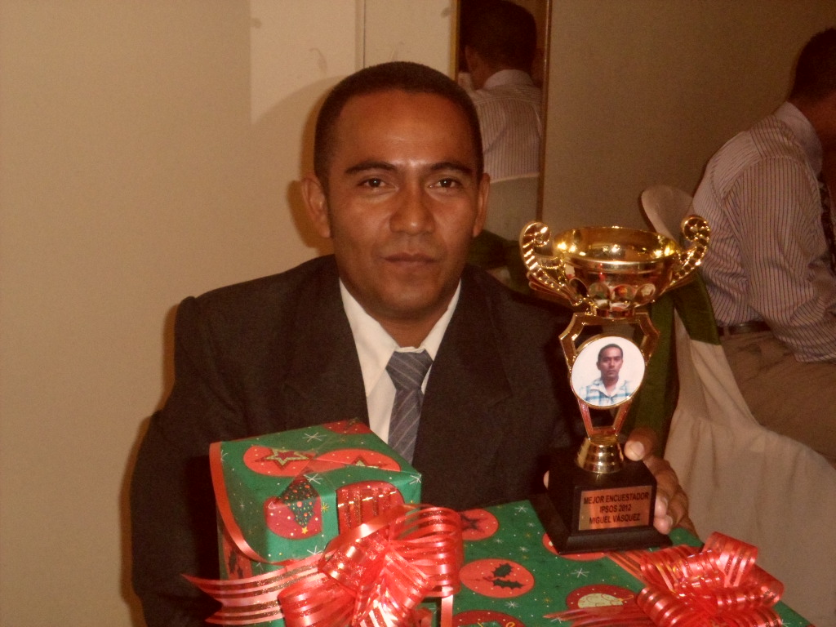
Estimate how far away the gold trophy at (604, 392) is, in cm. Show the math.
Edge pixels: (614, 226), (627, 550)
Physical size ~ 22.7 cm
Size in pixels = sqrt((627 - 614)**2 + (550 - 226)**2) = 324 px
Focal length ~ 1210 px
Distance from the camera = focal length * physical size / size in pixels = 1210 * 22.7 / 324 = 84.8 cm
